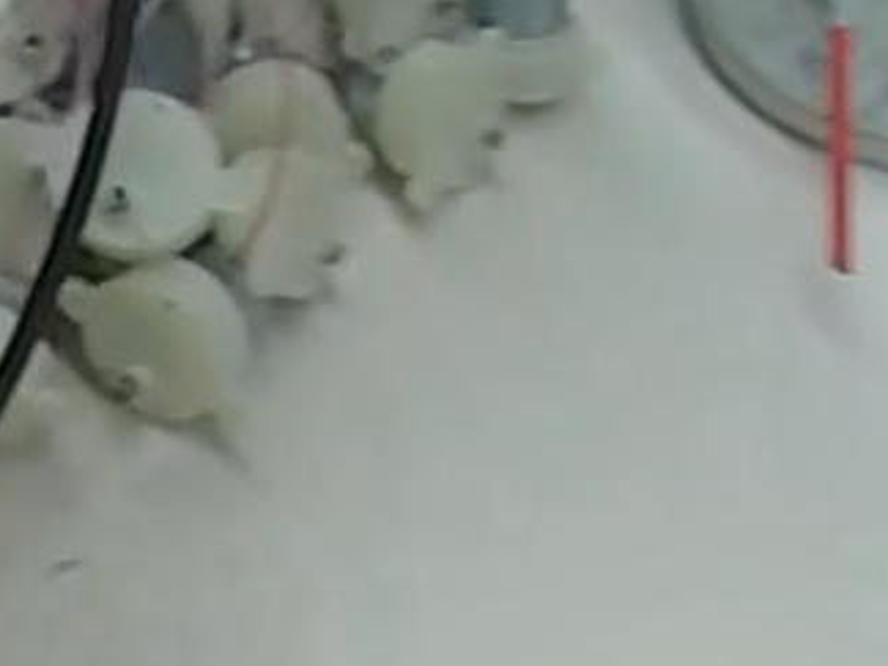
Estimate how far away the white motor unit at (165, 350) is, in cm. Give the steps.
Edge pixels: (64, 313), (243, 313)
Physical size ≈ 3.6 cm
Apparent size = 243 - 64 = 179 px
Focal length ≈ 1730 px
Distance = focal length · physical size / apparent size = 1730 · 3.6 / 179 = 34.8 cm
